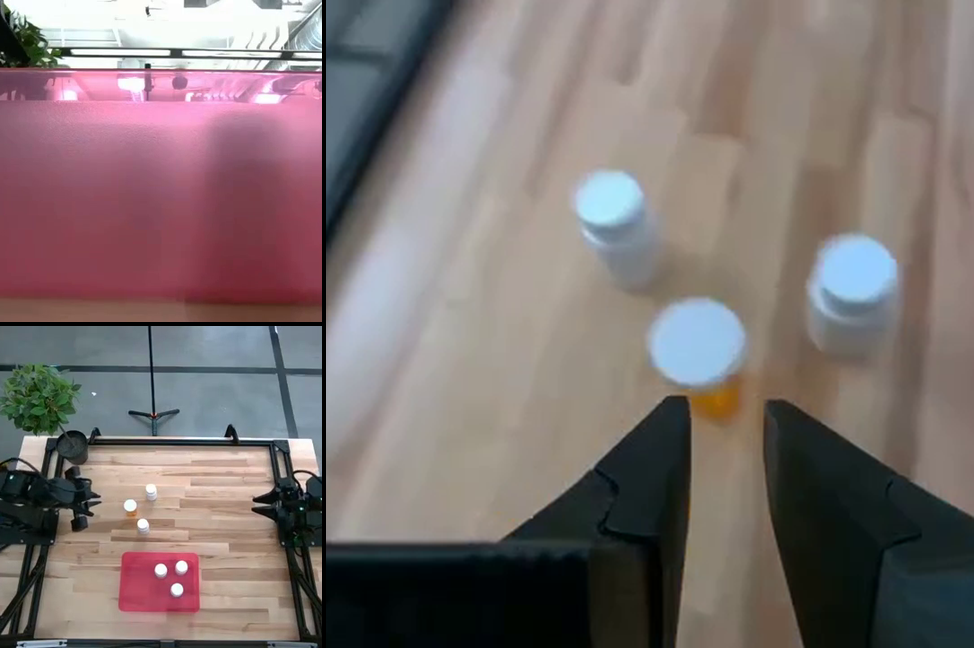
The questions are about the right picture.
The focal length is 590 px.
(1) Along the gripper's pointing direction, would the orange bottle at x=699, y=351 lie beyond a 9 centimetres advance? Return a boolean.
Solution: True
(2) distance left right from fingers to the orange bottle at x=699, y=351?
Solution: 0.2 centimetres to the left
